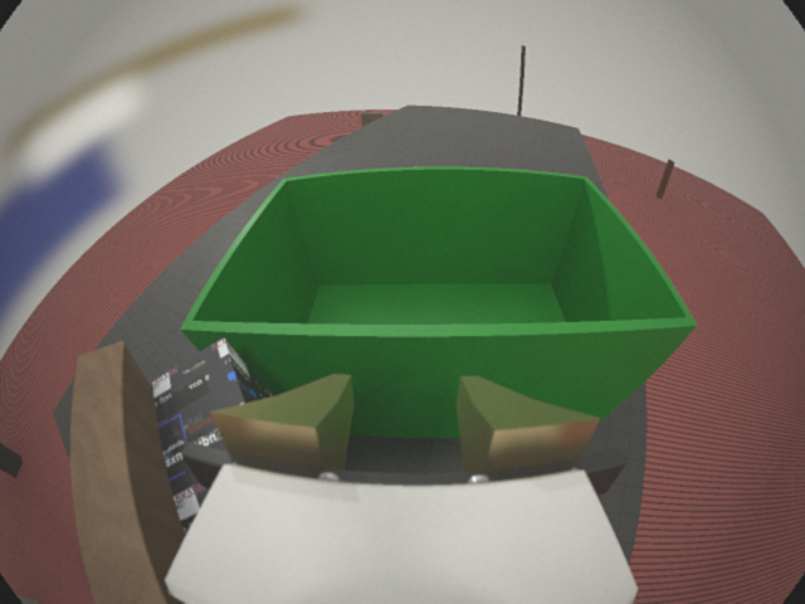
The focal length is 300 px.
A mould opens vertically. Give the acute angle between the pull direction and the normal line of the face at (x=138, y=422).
approx. 74°
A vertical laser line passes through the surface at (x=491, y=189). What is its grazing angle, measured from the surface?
approx. 0°
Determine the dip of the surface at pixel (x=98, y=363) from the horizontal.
approx. 16°
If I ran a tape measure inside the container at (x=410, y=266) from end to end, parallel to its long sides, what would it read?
approx. 34.1 cm
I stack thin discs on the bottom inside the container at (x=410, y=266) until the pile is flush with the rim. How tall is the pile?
approx. 16.9 cm
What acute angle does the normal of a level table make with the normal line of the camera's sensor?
approx. 43°
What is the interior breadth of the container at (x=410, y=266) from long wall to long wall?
approx. 20.5 cm
